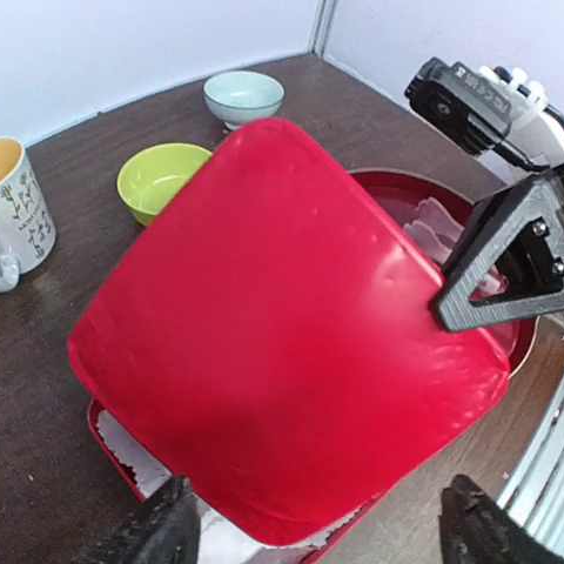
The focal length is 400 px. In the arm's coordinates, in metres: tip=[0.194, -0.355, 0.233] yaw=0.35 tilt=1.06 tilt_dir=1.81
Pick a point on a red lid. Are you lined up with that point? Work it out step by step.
Red lid: pixel (262, 341)
Spot straight below the gripper: (272, 521)
Offset right in the image ≈ -0.015 m
Offset up in the image ≈ 0.075 m
Image right, in the arm's axes = (cos(yaw), sin(yaw)) = (cos(0.35), sin(0.35)) = (0.939, 0.343)
Image up, in the arm's axes = (-sin(yaw), cos(yaw)) = (-0.343, 0.939)
Move = offset right · image right + offset up · image up = -0.015 · (0.939, 0.343) + 0.075 · (-0.343, 0.939) = (-0.040, 0.065) m
Target = tip + move = (0.194, -0.355) + (-0.040, 0.065) = (0.154, -0.290) m
Distance to move = √((-0.040)² + 0.065²) = 0.076 m
Lined up (within 0.02 m)? 0.076 ≥ 0.02, so no
